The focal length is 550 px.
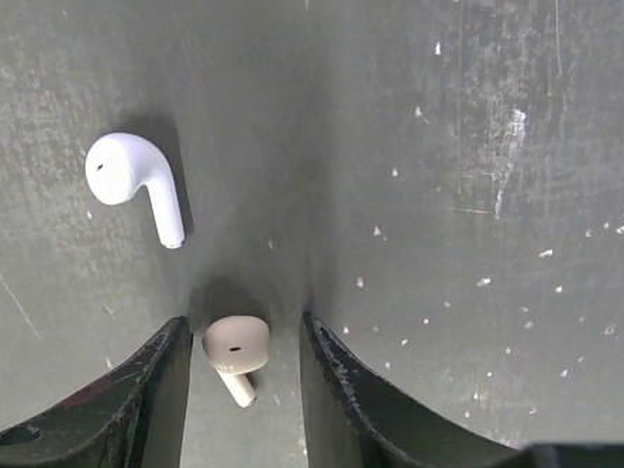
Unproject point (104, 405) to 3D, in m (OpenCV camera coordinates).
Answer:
(-0.033, 0.027, 0.084)

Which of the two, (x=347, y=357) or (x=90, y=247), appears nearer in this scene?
(x=347, y=357)

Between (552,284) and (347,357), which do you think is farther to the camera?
(552,284)

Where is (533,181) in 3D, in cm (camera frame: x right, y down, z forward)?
(5.0, -1.2, 13.2)

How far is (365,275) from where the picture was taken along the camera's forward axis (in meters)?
0.144

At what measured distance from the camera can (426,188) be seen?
13.3 centimetres

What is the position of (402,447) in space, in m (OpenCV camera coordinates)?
(0.011, 0.027, 0.070)

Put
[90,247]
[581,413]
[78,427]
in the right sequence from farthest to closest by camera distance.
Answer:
1. [581,413]
2. [90,247]
3. [78,427]

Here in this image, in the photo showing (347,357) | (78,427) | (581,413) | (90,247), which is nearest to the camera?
(78,427)

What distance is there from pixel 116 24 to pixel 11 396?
120 mm

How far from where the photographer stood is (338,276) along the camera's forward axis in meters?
0.144

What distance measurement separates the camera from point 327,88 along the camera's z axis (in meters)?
0.123

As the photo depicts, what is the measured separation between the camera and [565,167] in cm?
13.1

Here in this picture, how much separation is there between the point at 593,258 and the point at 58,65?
13.5 centimetres

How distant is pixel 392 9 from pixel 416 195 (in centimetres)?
4.2

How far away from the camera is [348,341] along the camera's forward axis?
0.153 meters

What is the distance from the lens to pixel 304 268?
0.468 ft

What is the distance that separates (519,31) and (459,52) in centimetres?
1.2

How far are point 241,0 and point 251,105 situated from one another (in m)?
0.022

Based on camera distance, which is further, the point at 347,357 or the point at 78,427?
the point at 347,357

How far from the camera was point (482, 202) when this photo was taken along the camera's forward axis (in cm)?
13.4

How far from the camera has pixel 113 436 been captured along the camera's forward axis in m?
0.072

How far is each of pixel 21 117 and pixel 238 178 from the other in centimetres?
5.4
